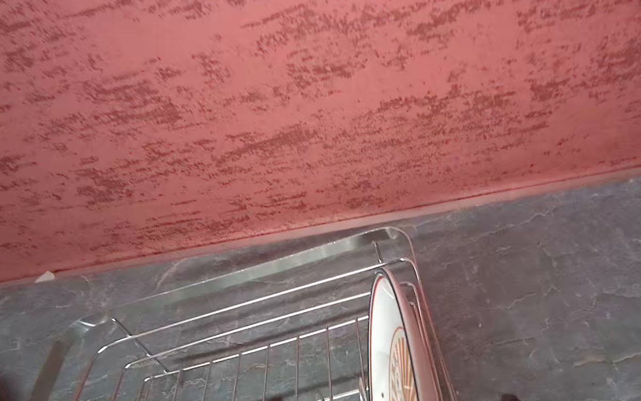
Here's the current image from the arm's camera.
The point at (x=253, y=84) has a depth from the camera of 37.0 cm.
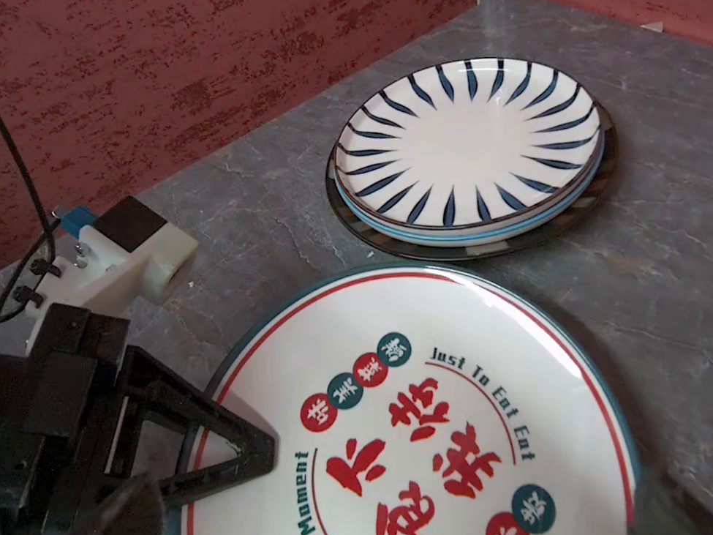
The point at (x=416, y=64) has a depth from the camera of 53.3 cm.
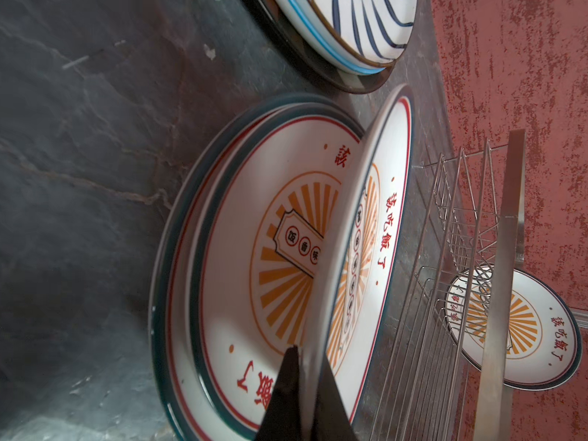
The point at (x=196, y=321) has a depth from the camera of 9.4 cm.
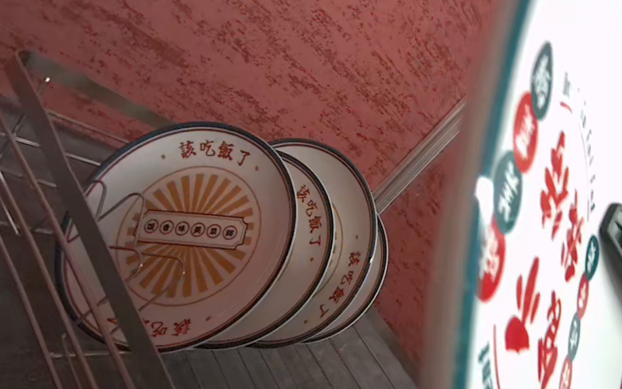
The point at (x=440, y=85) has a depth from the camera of 88.2 cm.
